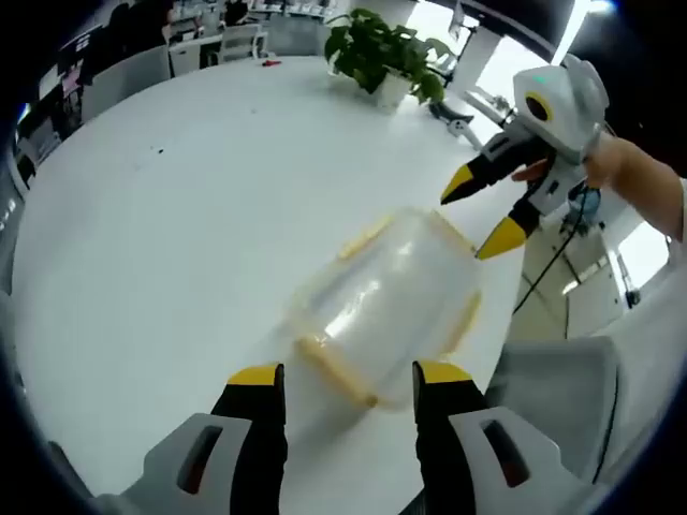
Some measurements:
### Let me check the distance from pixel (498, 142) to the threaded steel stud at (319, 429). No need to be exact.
not in the image

### Point to the white table.
(162, 236)

### Estimate the camera's range to pixel (214, 184). No need to be exact.
about 26 cm

